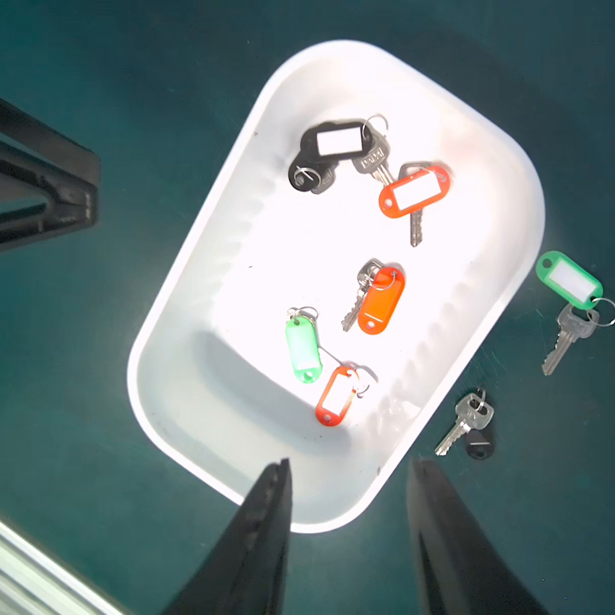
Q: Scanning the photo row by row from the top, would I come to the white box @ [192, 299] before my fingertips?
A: yes
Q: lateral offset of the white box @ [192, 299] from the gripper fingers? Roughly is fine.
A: left: 4 in
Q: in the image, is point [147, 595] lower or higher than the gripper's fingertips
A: lower
